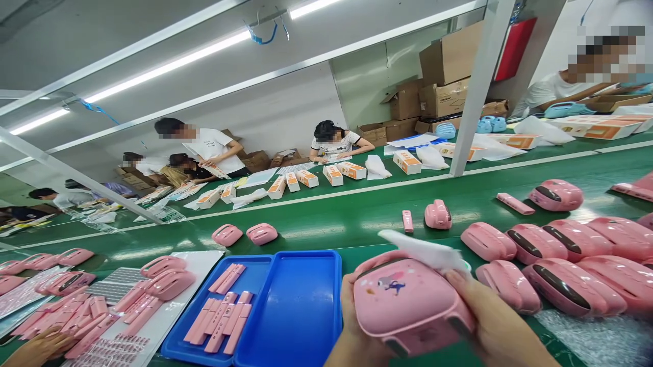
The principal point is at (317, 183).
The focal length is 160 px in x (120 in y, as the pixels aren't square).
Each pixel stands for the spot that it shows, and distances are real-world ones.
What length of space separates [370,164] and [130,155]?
3362 millimetres

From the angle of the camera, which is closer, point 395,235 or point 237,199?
point 395,235

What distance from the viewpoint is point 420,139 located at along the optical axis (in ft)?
4.180

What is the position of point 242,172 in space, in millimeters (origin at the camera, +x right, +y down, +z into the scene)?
(-926, -184, 1965)

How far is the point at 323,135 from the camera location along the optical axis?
1.348m

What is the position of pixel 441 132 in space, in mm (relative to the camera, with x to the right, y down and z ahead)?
(980, -541, 1273)

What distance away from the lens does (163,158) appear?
2458 mm

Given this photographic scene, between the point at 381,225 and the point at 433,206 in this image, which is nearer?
the point at 433,206

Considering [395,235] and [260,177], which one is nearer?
[395,235]

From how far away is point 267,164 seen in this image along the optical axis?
3611 mm

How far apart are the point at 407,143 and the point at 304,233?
1199 millimetres

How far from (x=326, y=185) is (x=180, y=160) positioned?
6.927 ft

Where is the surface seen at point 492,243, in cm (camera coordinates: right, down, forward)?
(46.6, 21.0, 42.7)

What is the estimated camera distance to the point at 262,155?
338.8 centimetres

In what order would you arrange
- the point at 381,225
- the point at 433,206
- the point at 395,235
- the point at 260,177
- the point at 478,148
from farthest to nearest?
the point at 260,177
the point at 478,148
the point at 381,225
the point at 433,206
the point at 395,235

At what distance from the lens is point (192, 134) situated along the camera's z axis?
151.8 cm

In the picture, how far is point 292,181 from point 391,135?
247.7 centimetres

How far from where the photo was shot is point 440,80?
188.8 centimetres

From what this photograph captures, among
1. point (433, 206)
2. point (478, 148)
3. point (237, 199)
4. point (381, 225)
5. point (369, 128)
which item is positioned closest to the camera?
point (433, 206)

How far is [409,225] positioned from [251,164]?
10.830ft

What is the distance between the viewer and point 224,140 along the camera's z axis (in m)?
1.595

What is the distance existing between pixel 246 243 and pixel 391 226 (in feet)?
2.384

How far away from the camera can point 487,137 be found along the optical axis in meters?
1.007
